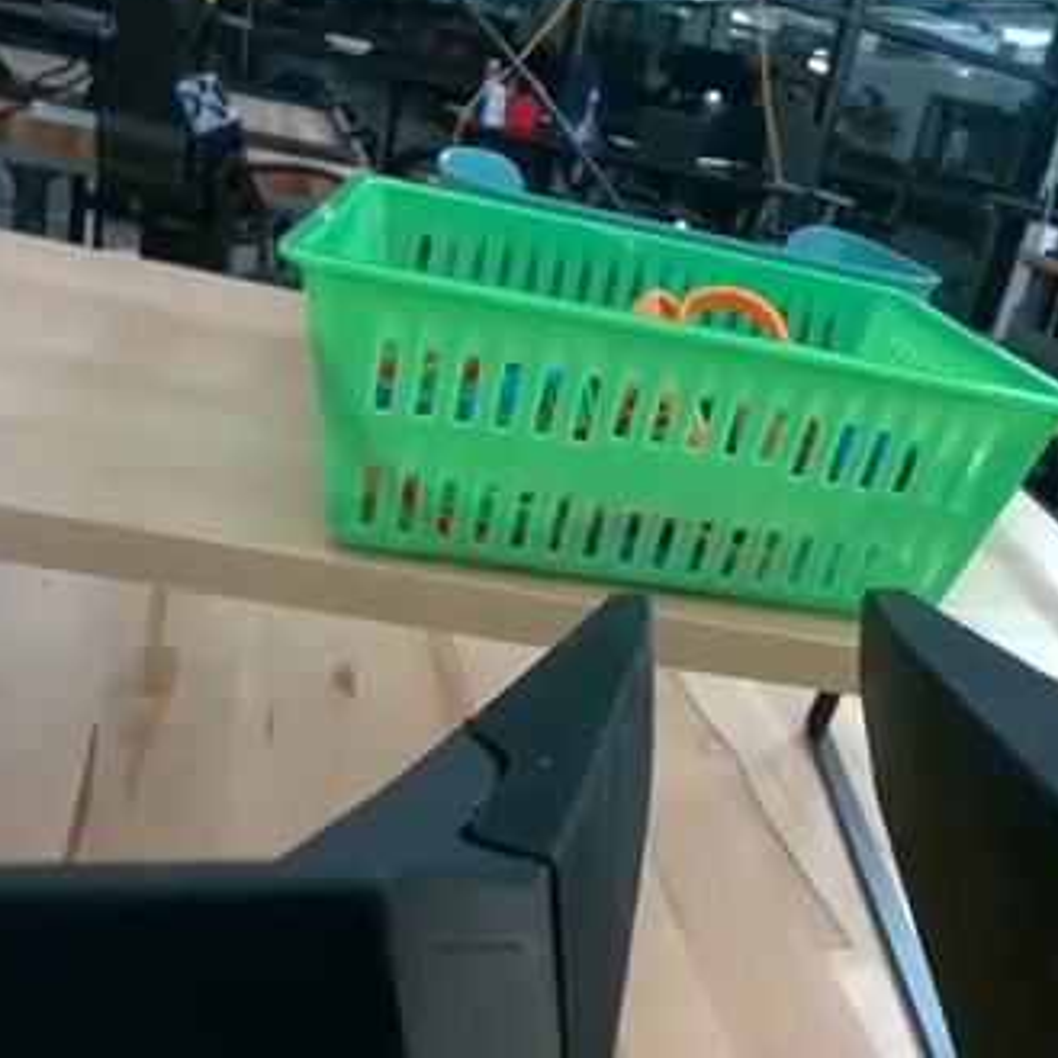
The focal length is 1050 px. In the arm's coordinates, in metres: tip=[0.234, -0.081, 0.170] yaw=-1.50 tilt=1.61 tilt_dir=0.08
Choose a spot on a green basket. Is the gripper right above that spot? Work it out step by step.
Green basket: at (657, 429)
Going straight down, the gripper lands: below the picture
Error right in the picture ~ -0.014 m
Error up in the picture ~ 0.092 m
Picture right, in the arm's axes = (cos(yaw), sin(yaw)) = (cos(-1.50), sin(-1.50)) = (0.071, -0.997)
Picture up, in the arm's axes = (-sin(yaw), cos(yaw)) = (0.997, 0.071)
Move = error right * picture right + error up * picture up = -0.014 * (0.071, -0.997) + 0.092 * (0.997, 0.071) = (0.091, 0.020) m
Goal = tip + move = (0.234, -0.081) + (0.091, 0.020) = (0.325, -0.061) m
Length of the move = sqrt(0.091**2 + 0.020**2) = 0.093 m
Lined up (within 0.02 m)? 0.093 >= 0.02, so no
